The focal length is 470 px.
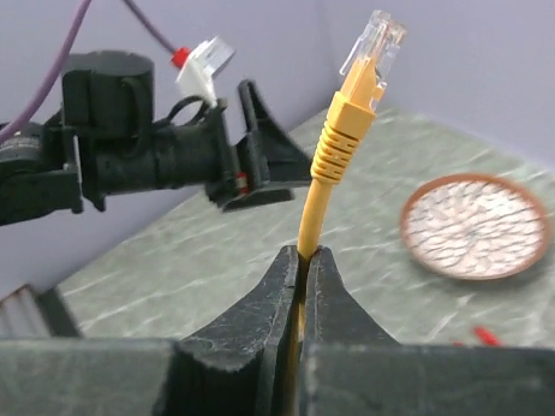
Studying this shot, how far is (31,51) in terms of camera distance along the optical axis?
2.237 ft

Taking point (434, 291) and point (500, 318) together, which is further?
point (434, 291)

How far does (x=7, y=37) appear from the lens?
65.9cm

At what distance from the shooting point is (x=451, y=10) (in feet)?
2.328

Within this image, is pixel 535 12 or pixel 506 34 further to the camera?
pixel 506 34

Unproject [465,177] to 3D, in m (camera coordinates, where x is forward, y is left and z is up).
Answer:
(0.723, -0.298, 0.048)

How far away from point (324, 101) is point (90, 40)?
517mm

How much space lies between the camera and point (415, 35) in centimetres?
80.2

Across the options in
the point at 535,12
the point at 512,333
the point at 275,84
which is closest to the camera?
the point at 512,333

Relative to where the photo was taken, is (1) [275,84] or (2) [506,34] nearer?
(2) [506,34]

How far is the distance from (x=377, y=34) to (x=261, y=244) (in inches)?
26.33

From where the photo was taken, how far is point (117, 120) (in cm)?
38.0

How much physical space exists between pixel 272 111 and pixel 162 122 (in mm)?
589

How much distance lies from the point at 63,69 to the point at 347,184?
1.790 ft

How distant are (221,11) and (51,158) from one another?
0.534 m

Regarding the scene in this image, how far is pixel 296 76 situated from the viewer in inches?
38.78

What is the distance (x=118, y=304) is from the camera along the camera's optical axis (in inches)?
29.84

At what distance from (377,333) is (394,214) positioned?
0.689m

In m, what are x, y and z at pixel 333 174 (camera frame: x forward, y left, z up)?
(0.127, -0.015, 0.009)

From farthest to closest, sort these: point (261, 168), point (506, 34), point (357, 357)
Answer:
point (506, 34) > point (261, 168) > point (357, 357)

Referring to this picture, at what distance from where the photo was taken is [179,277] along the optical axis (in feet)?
2.518

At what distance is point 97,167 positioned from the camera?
400 millimetres

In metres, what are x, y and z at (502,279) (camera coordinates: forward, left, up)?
(0.616, -0.305, -0.097)
